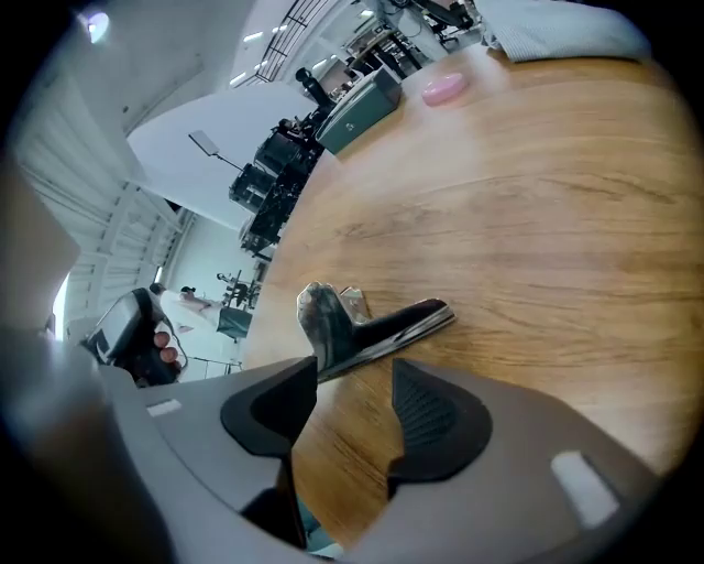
Question: is the spot at (437, 291) more distant from the lens than the spot at (391, 223)
Answer yes or no.
Answer: No

Question: What's the z-distance of the spot at (458, 327) from the camera, in mm? Digits only.
Answer: 93

Question: Ranking the spot at (464, 294) and the spot at (355, 202) by distance from the camera, which comes out farther?
Answer: spot at (355, 202)

Question: How much distance separates the camera from the spot at (498, 267), in mm? Digits only.
Answer: 84

Question: Camera distance of the spot at (409, 150), in mm? Digits only.
Answer: 183

